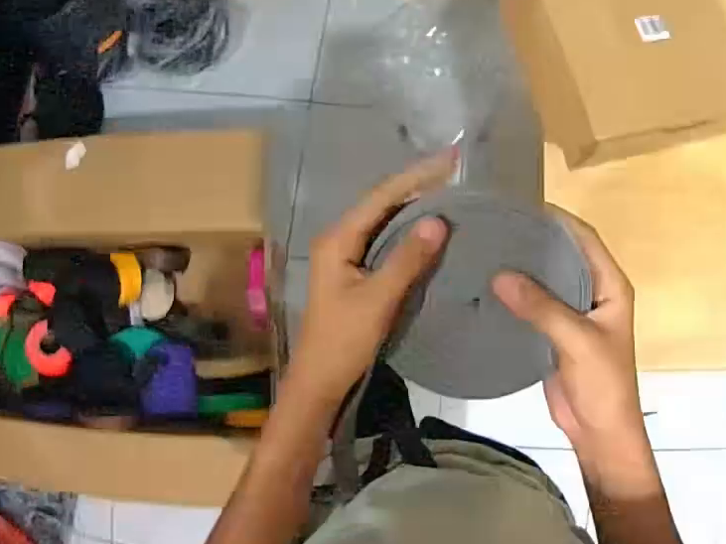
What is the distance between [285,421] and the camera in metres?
0.367

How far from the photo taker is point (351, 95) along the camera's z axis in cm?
158.7

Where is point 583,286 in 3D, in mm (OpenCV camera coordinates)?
(129, 10, 345)

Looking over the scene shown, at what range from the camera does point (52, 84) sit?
1492 mm

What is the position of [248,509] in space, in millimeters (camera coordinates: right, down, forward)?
(-78, 157, 381)

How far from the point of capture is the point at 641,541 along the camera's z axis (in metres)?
0.350

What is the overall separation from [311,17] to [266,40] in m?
0.144

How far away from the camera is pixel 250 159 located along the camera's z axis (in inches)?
36.01

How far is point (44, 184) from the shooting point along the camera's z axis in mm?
938

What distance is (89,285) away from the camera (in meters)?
0.976

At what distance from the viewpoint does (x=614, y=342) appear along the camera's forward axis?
0.345m

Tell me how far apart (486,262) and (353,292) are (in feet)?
0.259

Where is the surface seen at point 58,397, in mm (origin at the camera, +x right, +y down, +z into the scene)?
(-542, 227, 978)

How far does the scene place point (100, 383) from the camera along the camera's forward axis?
0.968 meters
